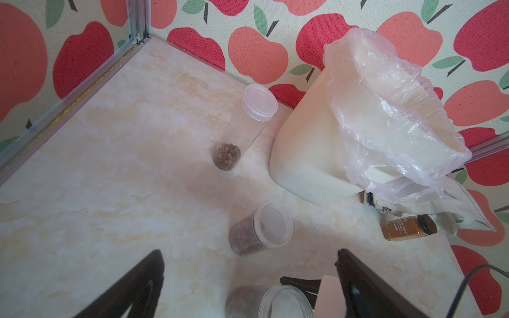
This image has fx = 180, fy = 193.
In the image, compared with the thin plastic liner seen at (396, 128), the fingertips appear lower.
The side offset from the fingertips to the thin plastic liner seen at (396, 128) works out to 0.175 m right.
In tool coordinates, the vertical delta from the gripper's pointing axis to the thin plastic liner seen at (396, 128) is 0.019 m up.
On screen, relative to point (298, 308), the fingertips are higher.
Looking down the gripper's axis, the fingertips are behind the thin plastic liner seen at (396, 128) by 0.142 m.
